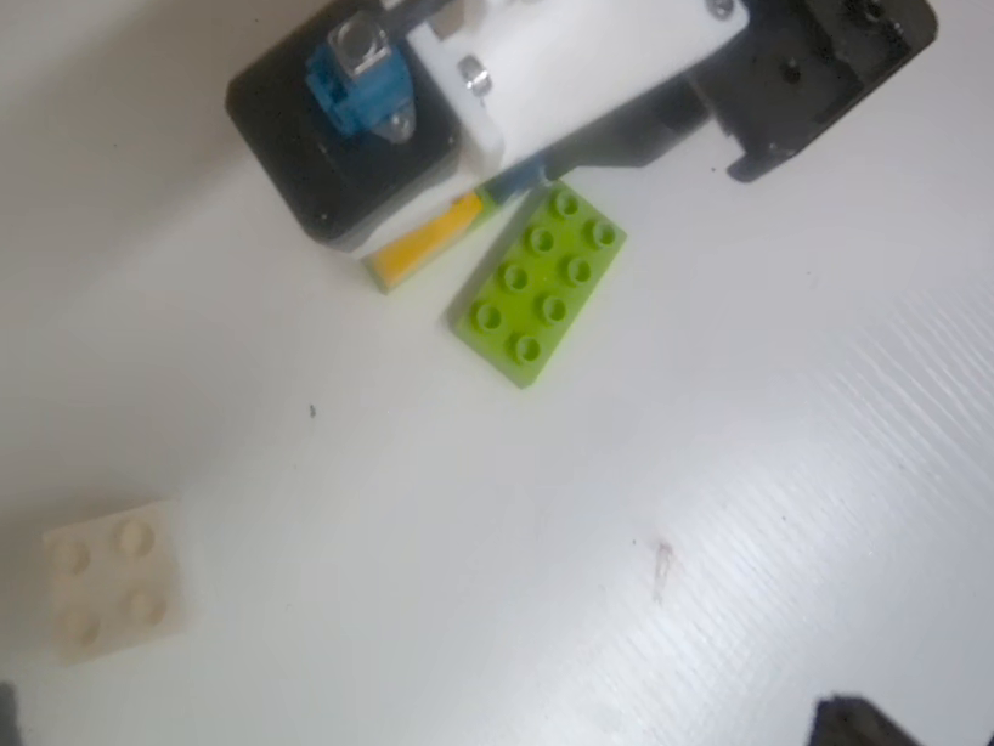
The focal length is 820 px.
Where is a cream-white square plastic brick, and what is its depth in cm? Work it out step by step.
Pixel: (106, 561)
Edges: (51, 594), (178, 572)
Size in the image = √((178 − 51)² + (594 − 572)²) = 129 px
Real size ≈ 3.1 cm
Depth = focal length × real size / size in the image = 820 × 3.1 / 129 = 19.7 cm
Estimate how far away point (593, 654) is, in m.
0.256
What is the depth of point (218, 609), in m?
0.242
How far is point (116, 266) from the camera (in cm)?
26.1
